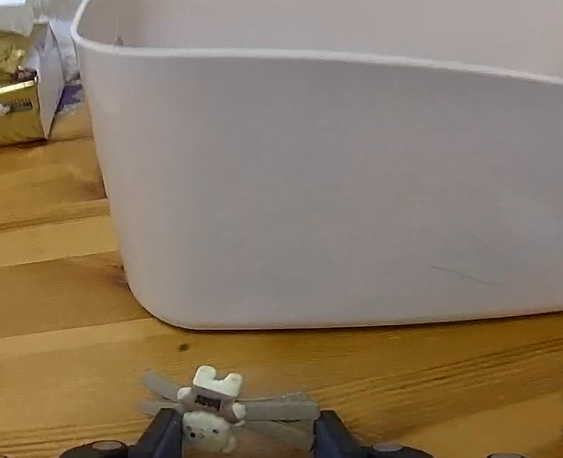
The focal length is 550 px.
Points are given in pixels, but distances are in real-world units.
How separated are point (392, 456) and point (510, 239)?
110mm

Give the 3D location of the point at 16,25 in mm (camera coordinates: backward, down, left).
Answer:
(-322, -144, 176)

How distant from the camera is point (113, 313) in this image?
0.219m

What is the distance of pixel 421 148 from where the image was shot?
0.501 feet

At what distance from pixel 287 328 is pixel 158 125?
0.099 meters

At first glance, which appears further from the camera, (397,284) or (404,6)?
(404,6)

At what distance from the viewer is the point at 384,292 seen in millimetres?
195

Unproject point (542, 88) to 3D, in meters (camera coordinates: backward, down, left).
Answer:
(-0.141, -0.042, -0.075)

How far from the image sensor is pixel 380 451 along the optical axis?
10.3 centimetres

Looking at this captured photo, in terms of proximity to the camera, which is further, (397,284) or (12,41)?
(12,41)

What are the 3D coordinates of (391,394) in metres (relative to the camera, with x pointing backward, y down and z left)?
(-0.194, 0.061, -0.042)

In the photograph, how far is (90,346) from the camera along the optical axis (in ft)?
0.668

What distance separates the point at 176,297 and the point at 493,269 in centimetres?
11.7

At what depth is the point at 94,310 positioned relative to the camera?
22.1 cm

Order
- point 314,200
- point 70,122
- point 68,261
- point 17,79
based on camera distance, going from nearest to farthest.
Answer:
point 314,200 → point 68,261 → point 17,79 → point 70,122

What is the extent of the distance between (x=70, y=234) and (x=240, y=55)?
167 mm

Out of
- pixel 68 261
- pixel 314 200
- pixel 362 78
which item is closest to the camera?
pixel 362 78

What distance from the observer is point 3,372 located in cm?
18.9

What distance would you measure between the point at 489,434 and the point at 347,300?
0.073 metres

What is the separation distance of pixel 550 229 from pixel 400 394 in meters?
0.083

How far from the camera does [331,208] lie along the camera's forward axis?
0.544 feet

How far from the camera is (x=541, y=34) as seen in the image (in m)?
0.328

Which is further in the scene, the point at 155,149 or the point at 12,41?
the point at 12,41
